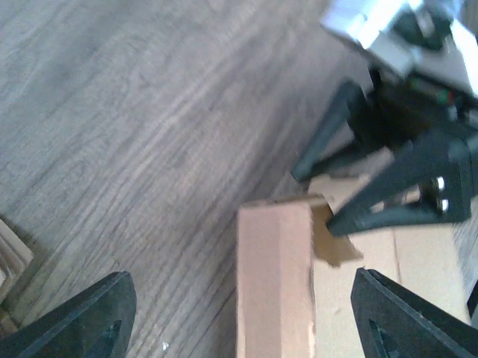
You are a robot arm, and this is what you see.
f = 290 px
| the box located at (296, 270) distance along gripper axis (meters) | 0.05 |
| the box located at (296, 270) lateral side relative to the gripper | right |
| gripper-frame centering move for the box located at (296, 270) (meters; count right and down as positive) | [0.03, 0.04] |
